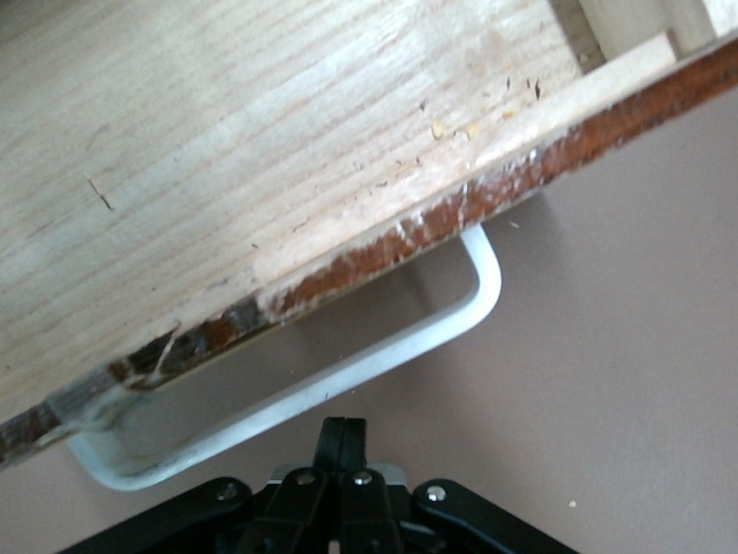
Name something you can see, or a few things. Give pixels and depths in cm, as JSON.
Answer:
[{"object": "white handle", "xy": [381, 359], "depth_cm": 15.2}]

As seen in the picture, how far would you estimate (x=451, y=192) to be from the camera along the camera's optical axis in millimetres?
105

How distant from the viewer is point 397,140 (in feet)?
0.56

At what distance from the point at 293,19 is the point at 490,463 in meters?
0.28

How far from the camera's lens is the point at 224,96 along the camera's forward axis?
0.565 feet

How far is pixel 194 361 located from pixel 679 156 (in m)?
0.29

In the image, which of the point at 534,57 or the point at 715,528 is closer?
the point at 534,57

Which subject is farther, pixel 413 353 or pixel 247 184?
pixel 247 184

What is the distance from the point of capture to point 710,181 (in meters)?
0.27

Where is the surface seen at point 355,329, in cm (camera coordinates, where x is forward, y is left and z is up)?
(29.5, 1.1, -3.1)

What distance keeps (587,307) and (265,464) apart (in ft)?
0.79

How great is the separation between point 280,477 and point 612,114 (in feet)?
0.46

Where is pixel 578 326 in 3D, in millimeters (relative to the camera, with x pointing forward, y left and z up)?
(280, -130, -28)

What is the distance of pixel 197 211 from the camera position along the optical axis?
0.18 meters

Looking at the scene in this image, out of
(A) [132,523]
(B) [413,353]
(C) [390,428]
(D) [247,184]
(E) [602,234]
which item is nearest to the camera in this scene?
(A) [132,523]

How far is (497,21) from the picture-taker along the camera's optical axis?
0.525ft

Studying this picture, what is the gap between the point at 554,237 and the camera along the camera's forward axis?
0.906 feet

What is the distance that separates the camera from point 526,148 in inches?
4.06
